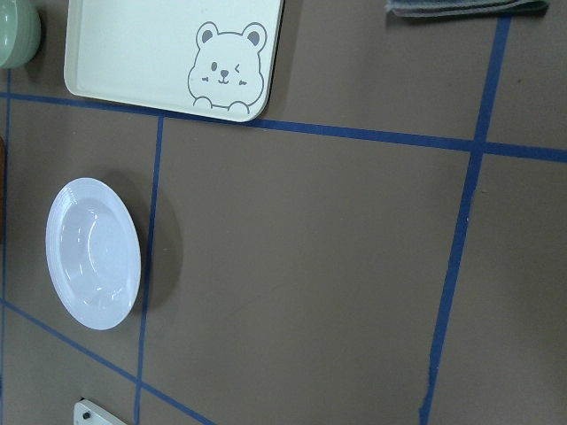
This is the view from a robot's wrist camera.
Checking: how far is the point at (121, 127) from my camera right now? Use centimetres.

58.9 centimetres

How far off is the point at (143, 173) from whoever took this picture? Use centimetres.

57.1 centimetres

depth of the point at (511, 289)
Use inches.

13.7 inches

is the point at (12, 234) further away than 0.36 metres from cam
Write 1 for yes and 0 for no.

1

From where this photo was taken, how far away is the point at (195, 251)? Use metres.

0.531 metres

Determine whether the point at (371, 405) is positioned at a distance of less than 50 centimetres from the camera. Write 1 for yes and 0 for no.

1

